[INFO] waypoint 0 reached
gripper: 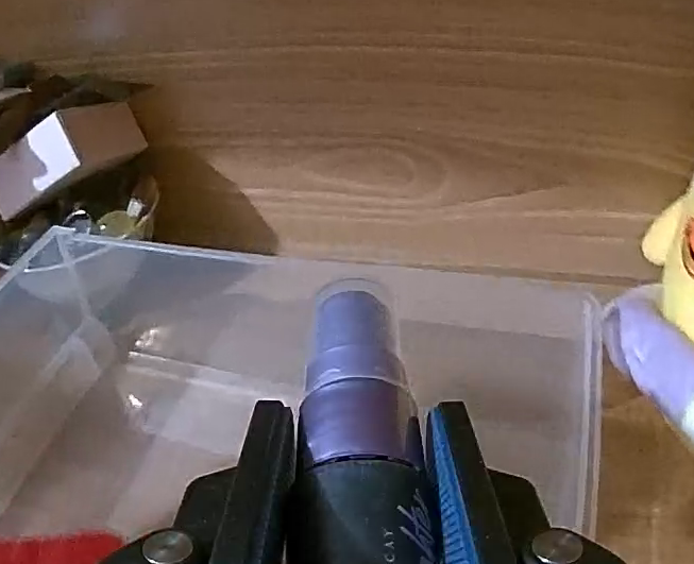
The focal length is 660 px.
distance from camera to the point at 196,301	30.4cm
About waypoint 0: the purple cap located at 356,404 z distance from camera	11.3cm
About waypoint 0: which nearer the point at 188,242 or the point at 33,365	the point at 33,365
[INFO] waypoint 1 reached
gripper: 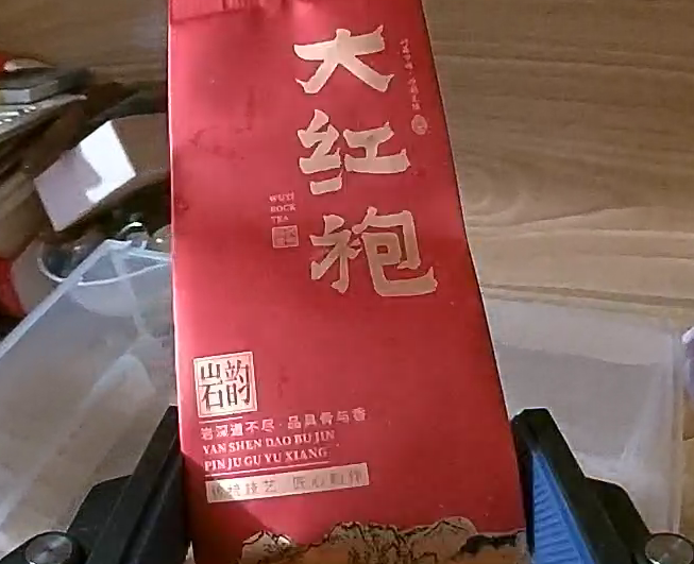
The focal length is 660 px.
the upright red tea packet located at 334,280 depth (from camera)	11.0cm
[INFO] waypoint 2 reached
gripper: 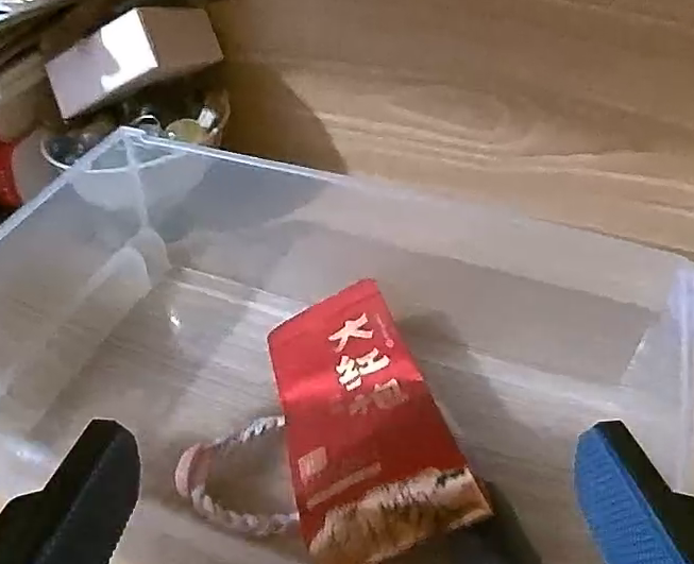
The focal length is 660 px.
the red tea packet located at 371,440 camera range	21.2cm
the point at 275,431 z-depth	25.4cm
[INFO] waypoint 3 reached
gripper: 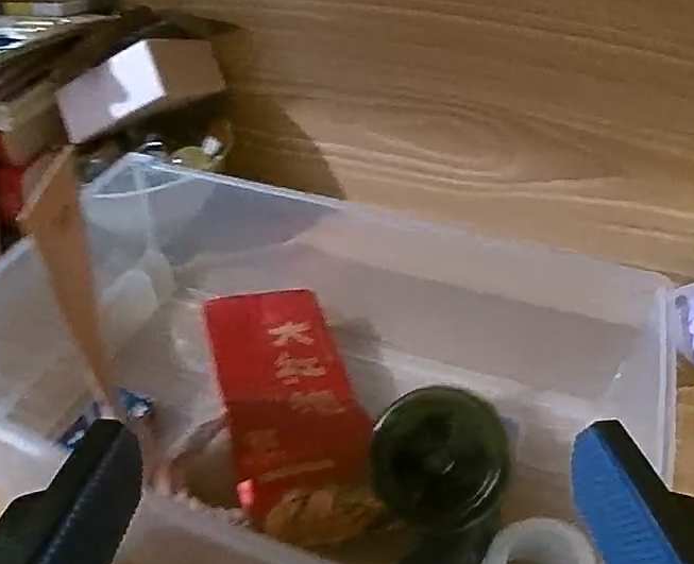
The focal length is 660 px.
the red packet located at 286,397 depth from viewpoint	26.3cm
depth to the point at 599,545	9.9cm
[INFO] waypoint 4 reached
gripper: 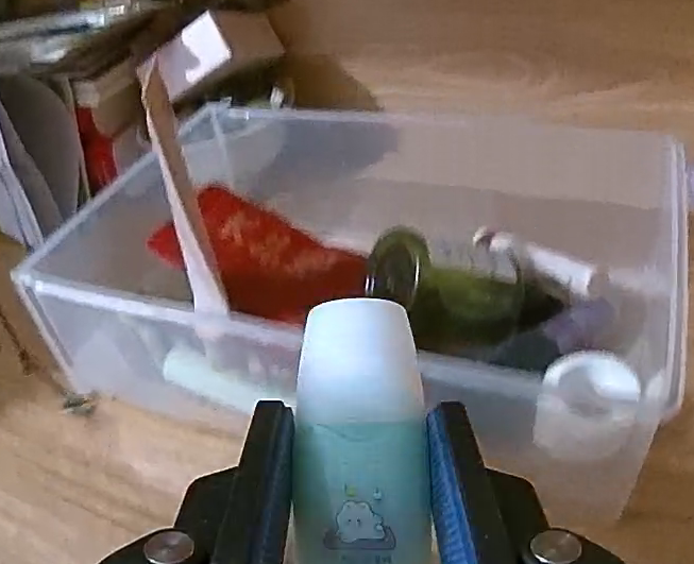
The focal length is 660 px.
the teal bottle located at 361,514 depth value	10.7cm
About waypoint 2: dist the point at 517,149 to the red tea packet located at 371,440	20.2cm
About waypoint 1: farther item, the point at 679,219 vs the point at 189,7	the point at 679,219
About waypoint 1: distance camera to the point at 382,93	12.2cm
